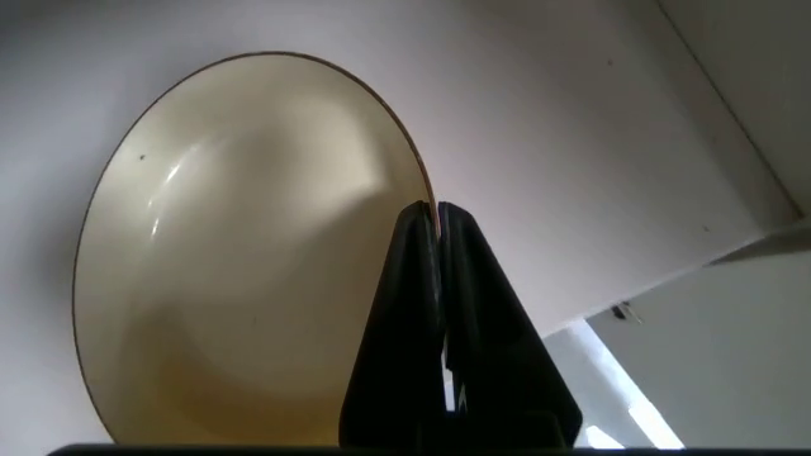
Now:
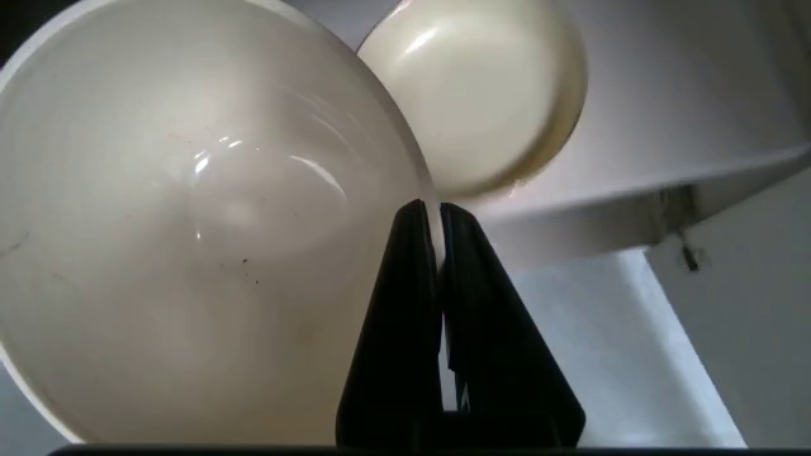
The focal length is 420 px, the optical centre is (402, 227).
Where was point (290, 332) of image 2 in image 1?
out of view
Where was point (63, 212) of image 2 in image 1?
out of view
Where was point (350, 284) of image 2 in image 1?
out of view
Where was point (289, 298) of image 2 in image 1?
out of view
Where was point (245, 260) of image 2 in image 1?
out of view
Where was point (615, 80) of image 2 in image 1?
[497, 181]
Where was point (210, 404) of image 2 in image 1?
out of view
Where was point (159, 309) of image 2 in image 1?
out of view
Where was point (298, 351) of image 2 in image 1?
out of view
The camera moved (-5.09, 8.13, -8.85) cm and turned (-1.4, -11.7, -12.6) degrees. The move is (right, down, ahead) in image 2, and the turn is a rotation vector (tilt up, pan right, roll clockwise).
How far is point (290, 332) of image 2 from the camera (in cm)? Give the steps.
In image 1: out of view, so can't triangulate
Depth by eye ≈ 17.8 cm
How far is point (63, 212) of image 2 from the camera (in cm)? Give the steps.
In image 1: out of view, so can't triangulate
Depth by eye ≈ 15.2 cm
